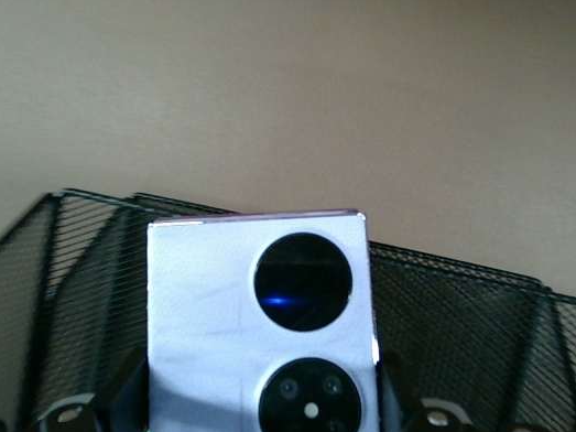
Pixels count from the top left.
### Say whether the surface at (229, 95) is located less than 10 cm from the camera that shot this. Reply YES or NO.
NO.

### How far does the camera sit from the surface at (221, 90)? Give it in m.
0.252 m.

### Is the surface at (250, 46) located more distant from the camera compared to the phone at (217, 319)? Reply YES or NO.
YES.

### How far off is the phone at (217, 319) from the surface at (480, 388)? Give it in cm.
18.3 cm.

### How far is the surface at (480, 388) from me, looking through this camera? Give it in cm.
24.4 cm.

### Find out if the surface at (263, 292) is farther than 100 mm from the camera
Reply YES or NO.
YES.

